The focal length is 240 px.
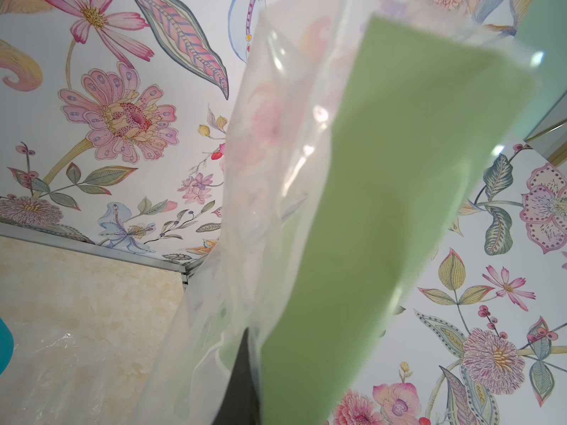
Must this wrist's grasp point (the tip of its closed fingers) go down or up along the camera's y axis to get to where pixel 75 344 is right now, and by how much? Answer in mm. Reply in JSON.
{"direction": "down", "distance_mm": 165}

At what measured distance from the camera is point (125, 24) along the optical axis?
9.28 inches

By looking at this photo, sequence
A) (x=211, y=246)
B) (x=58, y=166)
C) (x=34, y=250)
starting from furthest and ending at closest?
(x=211, y=246) > (x=34, y=250) > (x=58, y=166)

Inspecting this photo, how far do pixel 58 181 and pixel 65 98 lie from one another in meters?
0.152

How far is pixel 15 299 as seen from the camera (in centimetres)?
32.4

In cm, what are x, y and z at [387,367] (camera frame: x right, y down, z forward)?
(22.4, 31.8, 56.0)

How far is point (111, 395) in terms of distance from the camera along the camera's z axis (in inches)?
15.61

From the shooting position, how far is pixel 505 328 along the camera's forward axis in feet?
1.710

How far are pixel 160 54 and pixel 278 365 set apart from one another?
0.334 m

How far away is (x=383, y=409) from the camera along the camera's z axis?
1.768ft

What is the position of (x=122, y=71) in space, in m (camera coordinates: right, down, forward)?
(-0.197, -0.162, 0.268)

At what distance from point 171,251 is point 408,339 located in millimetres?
629

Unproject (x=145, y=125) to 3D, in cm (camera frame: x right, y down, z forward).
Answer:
(-20.8, -12.2, 33.6)

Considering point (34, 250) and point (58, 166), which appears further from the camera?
point (34, 250)

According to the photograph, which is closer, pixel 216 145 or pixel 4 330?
pixel 4 330

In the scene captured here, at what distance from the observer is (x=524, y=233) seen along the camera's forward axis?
0.560m

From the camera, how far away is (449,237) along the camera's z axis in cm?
60.3

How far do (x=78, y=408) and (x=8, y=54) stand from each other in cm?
46.1

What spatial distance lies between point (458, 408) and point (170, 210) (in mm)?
690

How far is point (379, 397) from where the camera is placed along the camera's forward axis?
1.795 ft

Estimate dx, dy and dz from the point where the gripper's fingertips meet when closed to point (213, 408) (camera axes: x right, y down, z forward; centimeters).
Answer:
(-3.3, 6.4, 4.9)

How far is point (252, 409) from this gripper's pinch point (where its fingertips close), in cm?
3.3

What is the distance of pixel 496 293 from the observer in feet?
1.784

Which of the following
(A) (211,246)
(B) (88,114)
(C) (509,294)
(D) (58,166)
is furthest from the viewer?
(A) (211,246)

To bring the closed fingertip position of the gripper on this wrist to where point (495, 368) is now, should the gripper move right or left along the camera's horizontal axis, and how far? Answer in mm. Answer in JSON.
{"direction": "right", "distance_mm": 409}

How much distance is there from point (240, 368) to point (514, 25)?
726 mm

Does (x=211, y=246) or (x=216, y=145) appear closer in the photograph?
(x=216, y=145)
